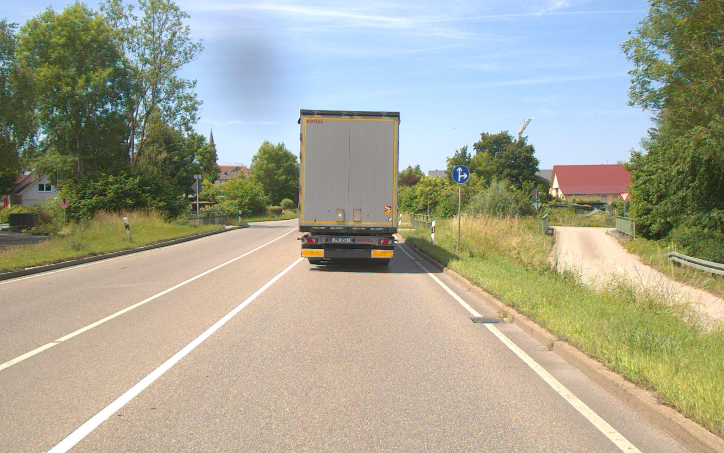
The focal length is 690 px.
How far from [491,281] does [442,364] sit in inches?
222

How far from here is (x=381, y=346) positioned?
7.97 metres

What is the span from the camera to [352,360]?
23.8ft

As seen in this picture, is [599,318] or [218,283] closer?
[599,318]

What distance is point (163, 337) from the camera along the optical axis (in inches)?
333

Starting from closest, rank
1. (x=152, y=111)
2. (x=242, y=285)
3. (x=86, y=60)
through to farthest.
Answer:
(x=242, y=285) < (x=86, y=60) < (x=152, y=111)

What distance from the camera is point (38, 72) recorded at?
41529 mm

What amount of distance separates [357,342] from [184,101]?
51640mm

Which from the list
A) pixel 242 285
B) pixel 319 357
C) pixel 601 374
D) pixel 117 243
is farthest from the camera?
pixel 117 243

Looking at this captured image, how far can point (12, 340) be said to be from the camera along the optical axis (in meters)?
8.18

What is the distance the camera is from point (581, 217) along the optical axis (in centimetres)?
6981

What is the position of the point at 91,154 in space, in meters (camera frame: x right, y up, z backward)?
(-20.18, 5.11, -52.24)

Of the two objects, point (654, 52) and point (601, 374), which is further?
point (654, 52)

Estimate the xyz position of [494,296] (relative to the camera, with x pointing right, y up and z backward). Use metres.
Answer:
(2.26, -1.14, -11.83)

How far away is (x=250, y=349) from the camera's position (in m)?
7.89

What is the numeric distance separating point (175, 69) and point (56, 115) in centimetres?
928

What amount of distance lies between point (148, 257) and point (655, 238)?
26.4 metres

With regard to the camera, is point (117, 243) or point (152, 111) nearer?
point (117, 243)

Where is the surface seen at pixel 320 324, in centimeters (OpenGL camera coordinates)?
(-56, -128, -954)

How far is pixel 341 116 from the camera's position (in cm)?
1728

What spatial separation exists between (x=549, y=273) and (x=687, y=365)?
8204mm

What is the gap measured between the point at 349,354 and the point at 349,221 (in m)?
9.85

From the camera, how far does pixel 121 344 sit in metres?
8.03
